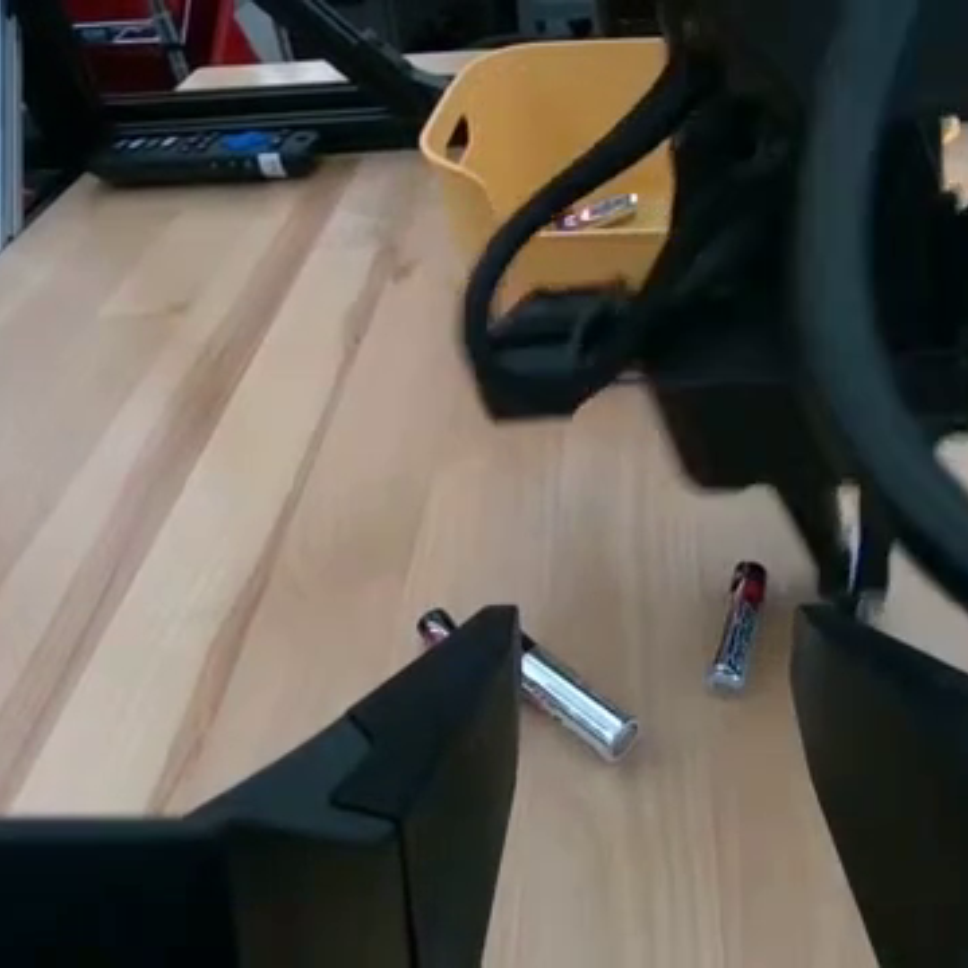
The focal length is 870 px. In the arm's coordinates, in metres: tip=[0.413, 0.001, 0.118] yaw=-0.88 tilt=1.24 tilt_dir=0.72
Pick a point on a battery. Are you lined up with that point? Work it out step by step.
Battery: pixel (730, 662)
Where the gripper would land, going straight down: below the image
Error right in the image ~ 0.021 m
Error up in the image ~ 0.081 m
Image right, in the arm's axes = (cos(yaw), sin(yaw)) = (cos(-0.88), sin(-0.88)) = (0.637, -0.771)
Image up, in the arm's axes = (-sin(yaw), cos(yaw)) = (0.771, 0.637)
Move = error right * image right + error up * image up = 0.021 * (0.637, -0.771) + 0.081 * (0.771, 0.637) = (0.076, 0.035) m
New position = tip + move = (0.413, 0.001) + (0.076, 0.035) = (0.489, 0.036) m
Length of the move = sqrt(0.076**2 + 0.035**2) = 0.084 m
Lined up (within 0.02 m)? 0.084 >= 0.02, so no
